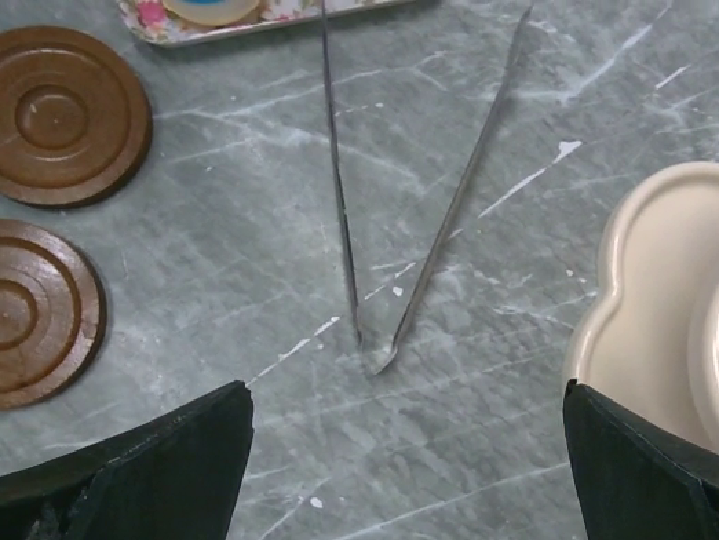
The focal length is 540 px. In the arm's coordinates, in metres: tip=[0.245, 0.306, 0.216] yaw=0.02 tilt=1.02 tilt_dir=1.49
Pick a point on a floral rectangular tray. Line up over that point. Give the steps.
Floral rectangular tray: pixel (157, 26)
Spot straight below the gripper: (369, 398)
Offset right in the image ~ -0.139 m
Offset up in the image ~ 0.234 m
Image right, in the arm's axes = (cos(yaw), sin(yaw)) = (cos(0.02), sin(0.02)) = (1.000, 0.020)
Image up, in the arm's axes = (-sin(yaw), cos(yaw)) = (-0.020, 1.000)
Move = offset right * image right + offset up * image up = -0.139 * (1.000, 0.020) + 0.234 * (-0.020, 1.000) = (-0.144, 0.231) m
Target = tip + move = (0.245, 0.306) + (-0.144, 0.231) = (0.101, 0.537) m
Length of the move = sqrt((-0.144)**2 + 0.231**2) = 0.272 m
Lined up before moving (within 0.02 m)? 0.272 >= 0.02, so no
